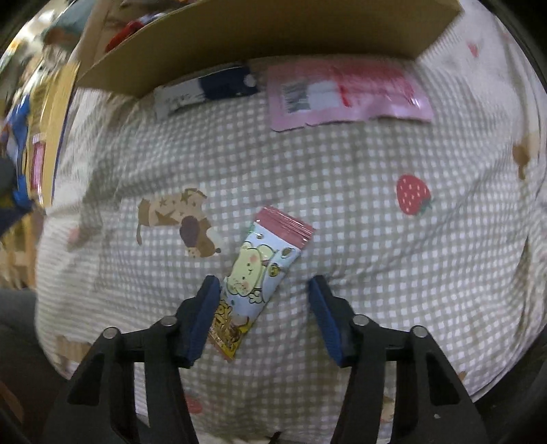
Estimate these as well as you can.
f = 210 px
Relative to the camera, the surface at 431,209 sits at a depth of 9 centimetres.
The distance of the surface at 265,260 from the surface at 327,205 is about 4 centimetres.
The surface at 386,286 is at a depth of 9 centimetres.
